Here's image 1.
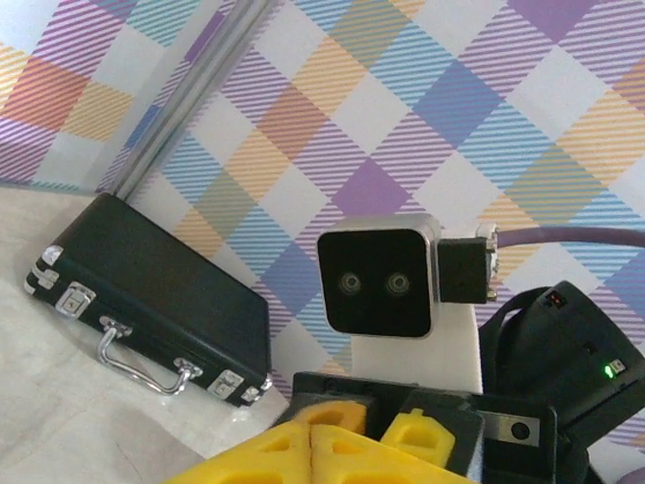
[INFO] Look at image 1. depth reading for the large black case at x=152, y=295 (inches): 20.6
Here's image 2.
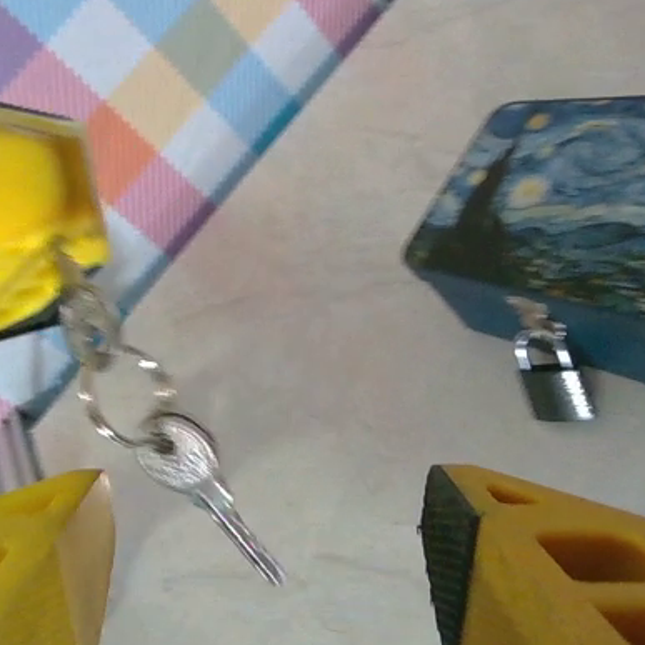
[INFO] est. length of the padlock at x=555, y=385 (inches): 1.9
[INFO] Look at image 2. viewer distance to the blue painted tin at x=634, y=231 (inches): 11.6
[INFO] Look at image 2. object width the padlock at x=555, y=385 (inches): 1.1
